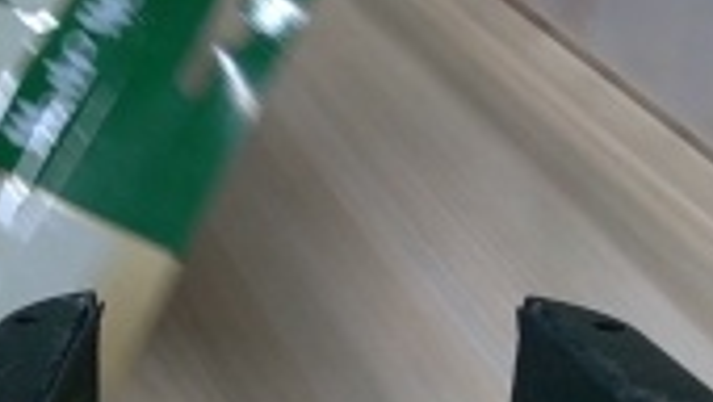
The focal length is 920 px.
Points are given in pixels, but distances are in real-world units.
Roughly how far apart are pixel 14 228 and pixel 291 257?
8.1 cm

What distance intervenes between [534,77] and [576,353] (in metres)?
0.162

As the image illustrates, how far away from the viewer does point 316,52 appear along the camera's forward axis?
0.264 m

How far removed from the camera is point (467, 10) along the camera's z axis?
26.4 cm

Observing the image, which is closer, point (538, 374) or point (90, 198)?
point (538, 374)

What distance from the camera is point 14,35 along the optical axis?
162mm

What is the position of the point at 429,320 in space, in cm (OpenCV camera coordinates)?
(1.5, 2.6, 20.1)

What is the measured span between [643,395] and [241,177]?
16.6 cm

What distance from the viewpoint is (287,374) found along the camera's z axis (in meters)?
0.197

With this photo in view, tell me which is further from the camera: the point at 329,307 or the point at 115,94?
the point at 329,307

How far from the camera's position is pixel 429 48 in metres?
0.257

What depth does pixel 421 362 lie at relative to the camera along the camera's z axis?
19.5 cm

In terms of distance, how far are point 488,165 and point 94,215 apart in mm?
111

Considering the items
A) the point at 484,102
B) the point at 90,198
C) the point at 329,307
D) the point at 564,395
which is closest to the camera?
the point at 564,395

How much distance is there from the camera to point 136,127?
0.488ft

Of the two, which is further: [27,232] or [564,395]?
[27,232]

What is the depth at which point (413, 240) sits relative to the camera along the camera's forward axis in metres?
0.216

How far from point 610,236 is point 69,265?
0.120 meters

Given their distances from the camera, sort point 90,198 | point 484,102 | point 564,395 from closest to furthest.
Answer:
point 564,395, point 90,198, point 484,102

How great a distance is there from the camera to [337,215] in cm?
22.4

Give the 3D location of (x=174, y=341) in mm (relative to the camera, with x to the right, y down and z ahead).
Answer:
(-42, 33, 207)

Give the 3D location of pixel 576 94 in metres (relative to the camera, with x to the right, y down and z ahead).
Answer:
(0.053, -0.026, 0.239)

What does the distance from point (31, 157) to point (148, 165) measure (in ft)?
0.077
